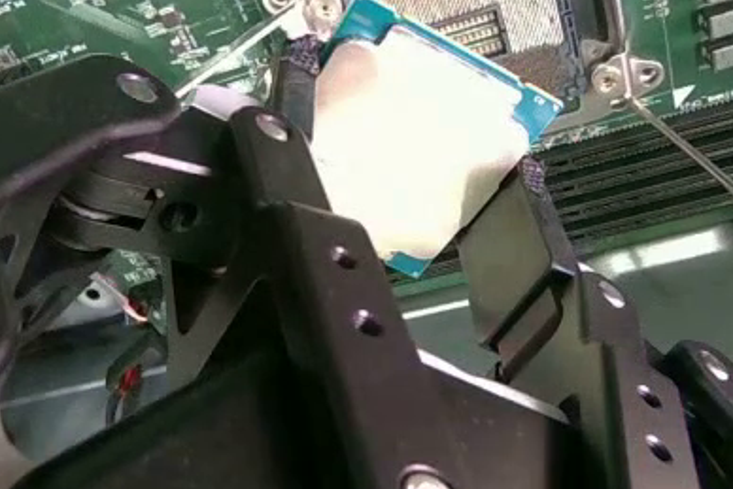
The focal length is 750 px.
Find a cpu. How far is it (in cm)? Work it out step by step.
Location: (416, 134)
Edge pixels: (321, 52), (490, 198)
Apparent size = sqrt((490 - 321)^2 + (198 - 52)^2) = 223 px
Actual size: about 4.5 cm
Distance = focal length * actual size / apparent size = 750 * 4.5 / 223 = 15.1 cm
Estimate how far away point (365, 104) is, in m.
0.139
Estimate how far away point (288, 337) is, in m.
0.079
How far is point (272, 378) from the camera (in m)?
0.076
